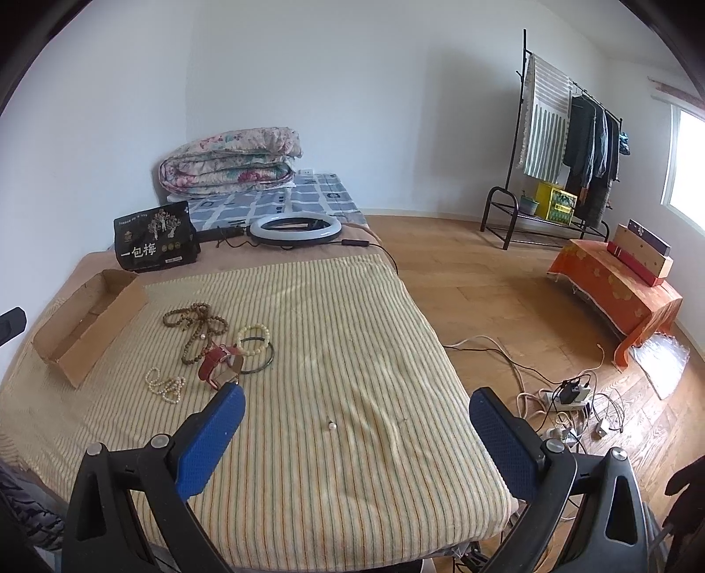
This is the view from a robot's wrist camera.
(1) How far off is the point at 250,456 from whoever took this picture? No need to be exact. Reply in plain English.
Solution: I'd say 24cm.
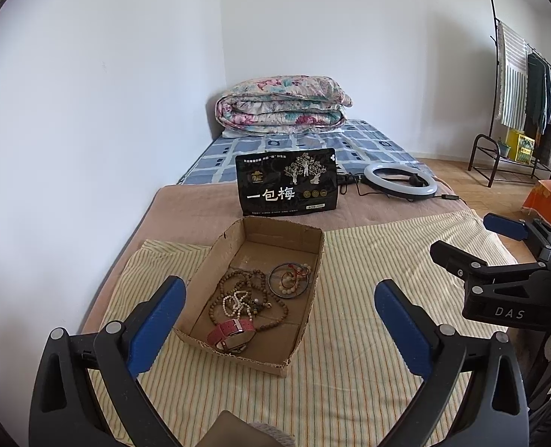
(2) How far off is the point at 455,173 from whoever took this picture? No need to be exact. Reply in plain English.
Solution: I'd say 148cm.
